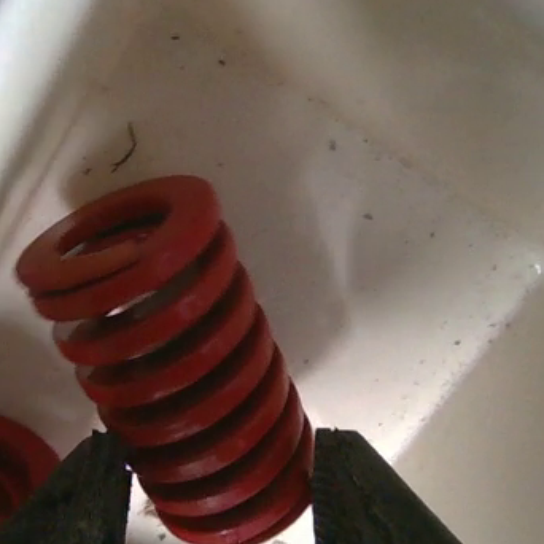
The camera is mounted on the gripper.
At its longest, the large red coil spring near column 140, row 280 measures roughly 56 mm.
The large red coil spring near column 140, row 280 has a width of 27 mm.
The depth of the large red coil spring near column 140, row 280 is 79 mm.
